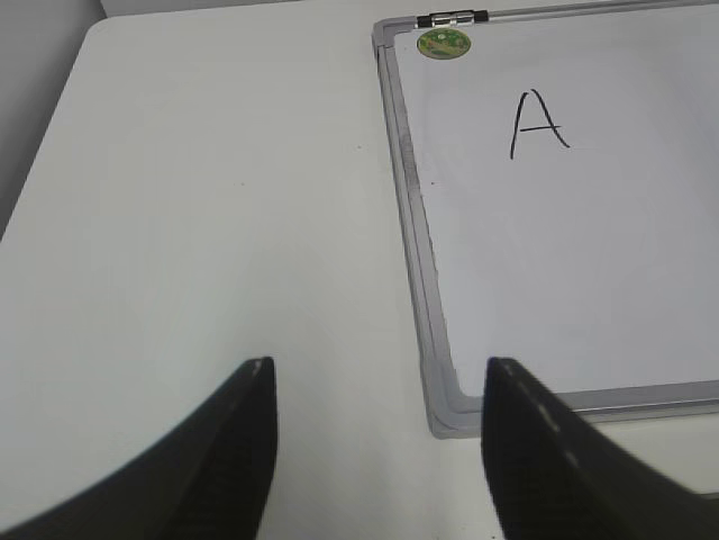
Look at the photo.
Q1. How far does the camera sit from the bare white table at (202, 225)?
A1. Roughly 45.7 cm.

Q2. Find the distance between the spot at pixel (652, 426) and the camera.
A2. Roughly 34.0 cm.

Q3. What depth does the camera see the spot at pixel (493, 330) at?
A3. Roughly 38.3 cm.

